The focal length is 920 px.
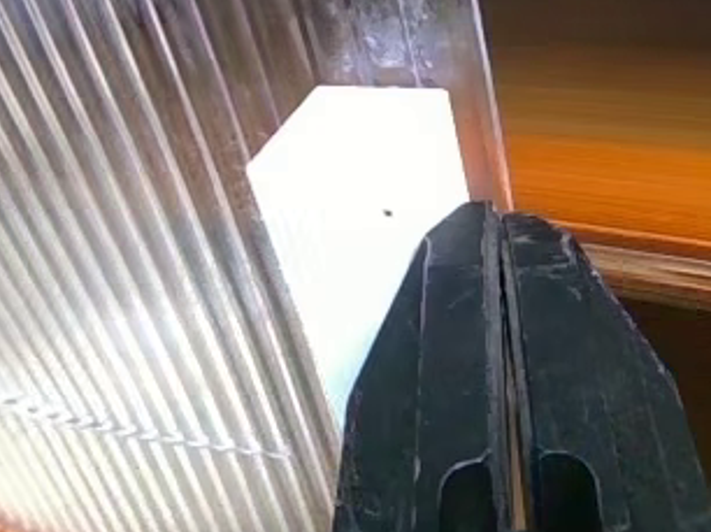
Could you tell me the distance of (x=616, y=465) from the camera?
0.069m

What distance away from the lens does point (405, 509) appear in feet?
0.231

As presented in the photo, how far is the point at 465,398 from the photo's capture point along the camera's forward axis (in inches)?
3.00

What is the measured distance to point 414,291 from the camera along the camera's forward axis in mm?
95
